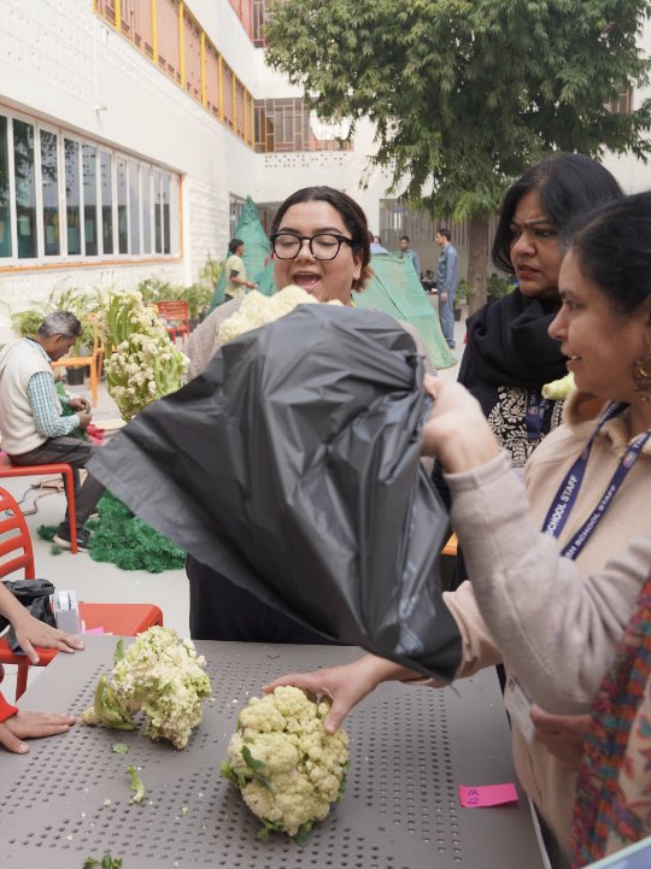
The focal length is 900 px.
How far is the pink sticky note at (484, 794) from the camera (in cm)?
160.7
